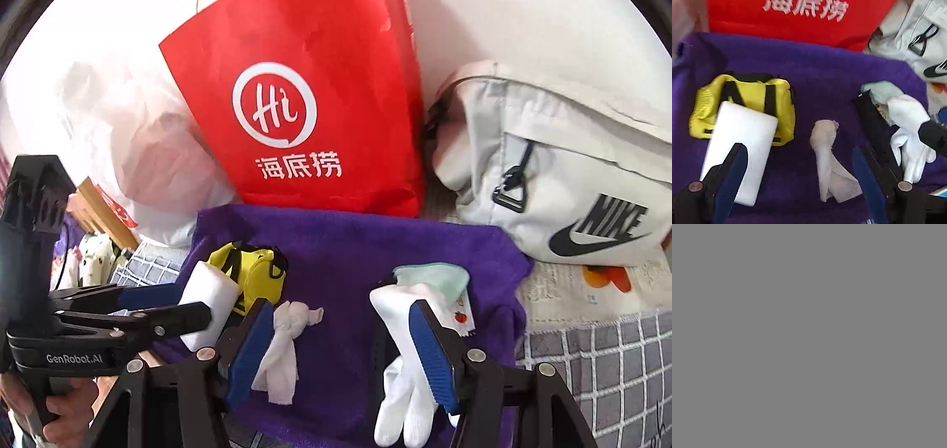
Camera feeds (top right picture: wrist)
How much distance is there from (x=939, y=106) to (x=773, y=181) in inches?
13.77

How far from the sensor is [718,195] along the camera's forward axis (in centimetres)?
7.2

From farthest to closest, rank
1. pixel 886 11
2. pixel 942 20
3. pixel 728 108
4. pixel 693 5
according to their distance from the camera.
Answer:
pixel 942 20, pixel 886 11, pixel 693 5, pixel 728 108

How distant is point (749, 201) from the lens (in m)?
0.150

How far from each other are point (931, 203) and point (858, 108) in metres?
0.198

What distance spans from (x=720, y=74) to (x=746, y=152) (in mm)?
115

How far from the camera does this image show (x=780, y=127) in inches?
7.47

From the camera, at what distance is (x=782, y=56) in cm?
23.8

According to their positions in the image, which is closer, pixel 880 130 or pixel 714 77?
pixel 714 77

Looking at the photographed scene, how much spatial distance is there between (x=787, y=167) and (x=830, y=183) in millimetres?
47

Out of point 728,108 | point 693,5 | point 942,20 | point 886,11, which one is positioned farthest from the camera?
point 942,20

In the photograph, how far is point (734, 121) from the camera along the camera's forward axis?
15.0 centimetres

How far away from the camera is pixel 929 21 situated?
250mm

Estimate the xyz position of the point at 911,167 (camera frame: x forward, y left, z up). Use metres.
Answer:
(0.214, -0.124, -0.070)

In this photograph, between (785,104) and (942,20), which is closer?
(785,104)

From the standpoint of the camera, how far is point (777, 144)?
194mm

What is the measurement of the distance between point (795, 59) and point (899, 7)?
186 mm

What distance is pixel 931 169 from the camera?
0.233 metres

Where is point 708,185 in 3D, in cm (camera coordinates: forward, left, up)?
(7.6, 4.4, -3.3)

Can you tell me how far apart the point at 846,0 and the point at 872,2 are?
0.115 feet

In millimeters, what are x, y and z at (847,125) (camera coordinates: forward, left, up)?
(246, -48, -17)

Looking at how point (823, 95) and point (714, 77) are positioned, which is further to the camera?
point (823, 95)

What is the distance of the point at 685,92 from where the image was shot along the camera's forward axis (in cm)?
16.8
